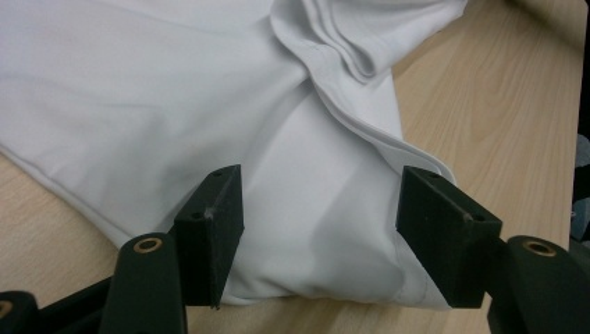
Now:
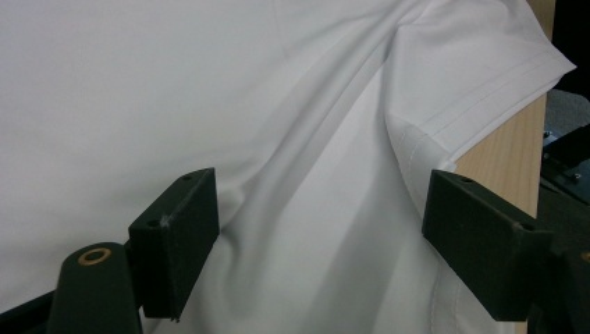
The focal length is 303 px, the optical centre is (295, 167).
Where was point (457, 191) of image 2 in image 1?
on the gripper
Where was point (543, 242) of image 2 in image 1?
on the gripper
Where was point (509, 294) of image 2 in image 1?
on the gripper
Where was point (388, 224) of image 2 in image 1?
hidden
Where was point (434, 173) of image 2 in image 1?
on the gripper
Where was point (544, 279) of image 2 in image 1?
on the gripper
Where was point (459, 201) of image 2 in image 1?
on the gripper
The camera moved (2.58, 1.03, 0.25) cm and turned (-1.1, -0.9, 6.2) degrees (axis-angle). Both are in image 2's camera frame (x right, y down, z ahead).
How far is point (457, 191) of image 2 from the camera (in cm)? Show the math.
Same point in image 1: it moves with the camera, so can't triangulate
Depth by eye ≈ 8.3 cm
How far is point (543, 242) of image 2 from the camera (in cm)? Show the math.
Same point in image 1: it moves with the camera, so can't triangulate
Depth by eye ≈ 6.3 cm
